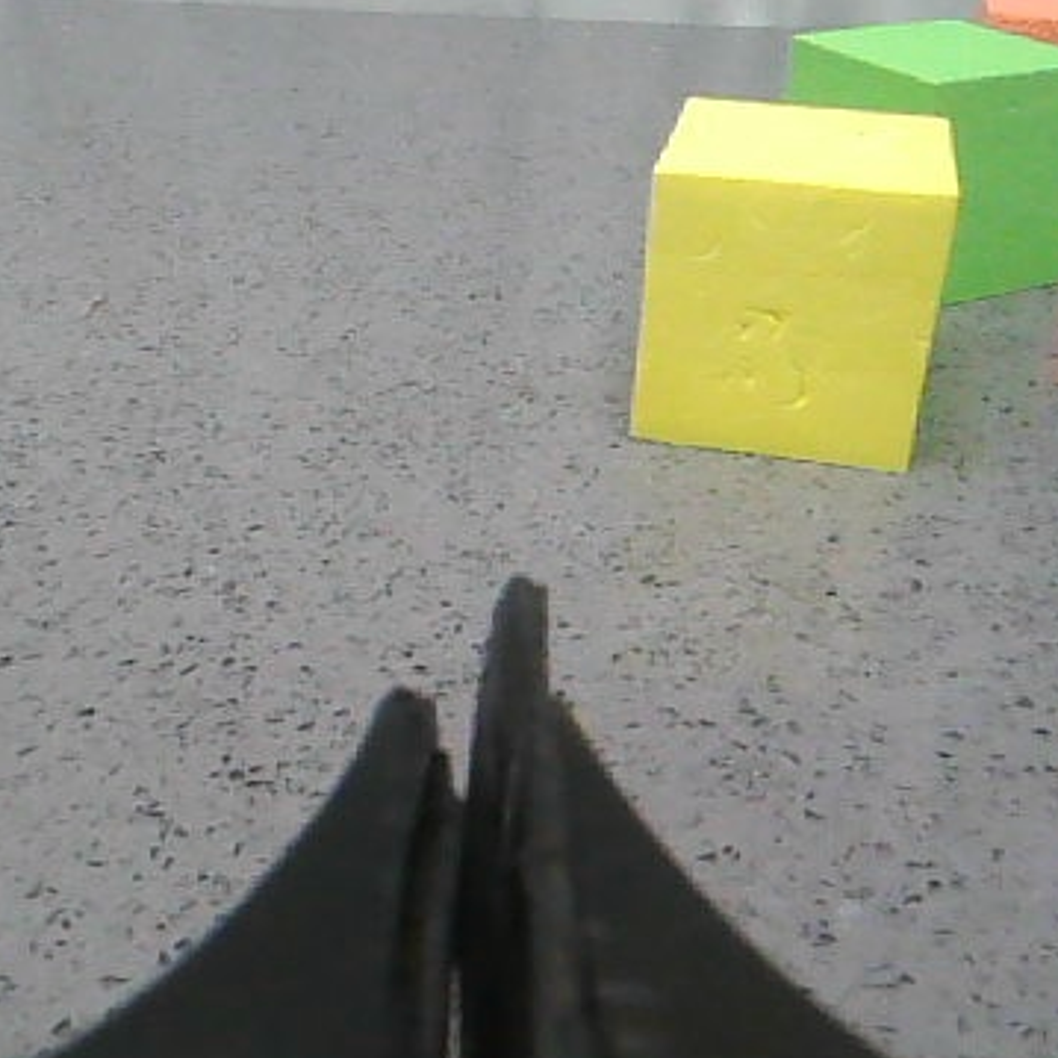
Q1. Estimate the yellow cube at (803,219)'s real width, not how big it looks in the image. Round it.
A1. 6 cm.

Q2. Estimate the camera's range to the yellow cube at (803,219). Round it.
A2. 29 cm.

